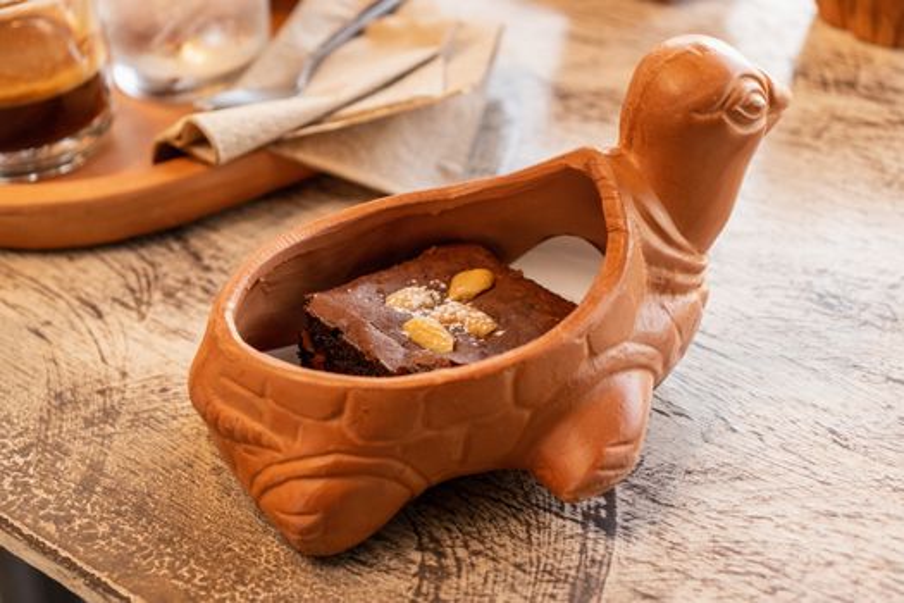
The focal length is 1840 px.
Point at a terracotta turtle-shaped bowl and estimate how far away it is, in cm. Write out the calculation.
Pixel: (510, 393)
Edge pixels: (241, 481), (784, 104)
Size in the image = sqrt((784 - 241)**2 + (481 - 104)**2) = 661 px
Real size ~ 17.3 cm
Distance from the camera = focal length * real size / size in the image = 1840 * 17.3 / 661 = 48.2 cm
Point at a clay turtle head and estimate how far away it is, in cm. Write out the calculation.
Pixel: (698, 128)
Edge pixels: (691, 242), (703, 37)
Size in the image = sqrt((703 - 691)**2 + (242 - 37)**2) = 205 px
Real size ~ 5.5 cm
Distance from the camera = focal length * real size / size in the image = 1840 * 5.5 / 205 = 49.4 cm
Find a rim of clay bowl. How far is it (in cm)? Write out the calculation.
Pixel: (464, 190)
Edge pixels: (209, 335), (625, 228)
Size in the image = sqrt((625 - 209)**2 + (335 - 228)**2) = 430 px
Real size ~ 11.5 cm
Distance from the camera = focal length * real size / size in the image = 1840 * 11.5 / 430 = 49.2 cm
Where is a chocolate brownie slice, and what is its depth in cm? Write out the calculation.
Pixel: (427, 314)
Edge pixels: (303, 335), (572, 304)
Size in the image = sqrt((572 - 303)**2 + (335 - 304)**2) = 271 px
Real size ~ 7.2 cm
Distance from the camera = focal length * real size / size in the image = 1840 * 7.2 / 271 = 48.9 cm
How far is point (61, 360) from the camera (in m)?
0.558
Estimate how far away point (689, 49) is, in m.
0.492
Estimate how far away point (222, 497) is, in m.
0.504
